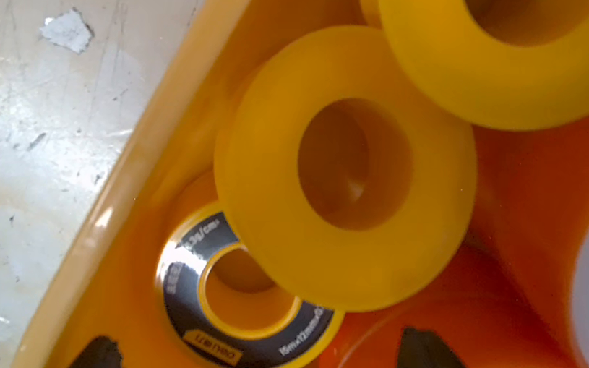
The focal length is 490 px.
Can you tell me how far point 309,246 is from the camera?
10.8cm

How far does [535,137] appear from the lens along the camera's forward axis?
0.113 metres

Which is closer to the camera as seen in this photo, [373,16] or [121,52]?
[373,16]

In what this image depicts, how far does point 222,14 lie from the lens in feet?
0.235

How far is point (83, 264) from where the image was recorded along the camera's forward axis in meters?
0.087

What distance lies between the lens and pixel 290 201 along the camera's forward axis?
10.6 cm

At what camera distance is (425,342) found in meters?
0.098

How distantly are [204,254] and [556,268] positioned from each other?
8.3cm

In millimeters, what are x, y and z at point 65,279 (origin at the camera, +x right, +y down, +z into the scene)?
(-41, 15, 88)

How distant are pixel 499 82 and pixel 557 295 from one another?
43 mm

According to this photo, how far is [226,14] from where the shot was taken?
0.236 feet

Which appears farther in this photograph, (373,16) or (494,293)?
(494,293)

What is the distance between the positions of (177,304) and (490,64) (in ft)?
0.323

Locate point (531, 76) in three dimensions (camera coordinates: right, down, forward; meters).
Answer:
(0.048, -0.021, 0.100)

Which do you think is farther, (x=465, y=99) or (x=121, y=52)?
(x=121, y=52)

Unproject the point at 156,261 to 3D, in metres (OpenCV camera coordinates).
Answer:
(-0.038, 0.019, 0.137)

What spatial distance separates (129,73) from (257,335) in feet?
0.260

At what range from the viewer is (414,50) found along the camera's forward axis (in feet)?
0.321

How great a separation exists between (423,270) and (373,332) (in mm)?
32

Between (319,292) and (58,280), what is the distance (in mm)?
52

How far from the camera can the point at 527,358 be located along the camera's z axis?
0.119m
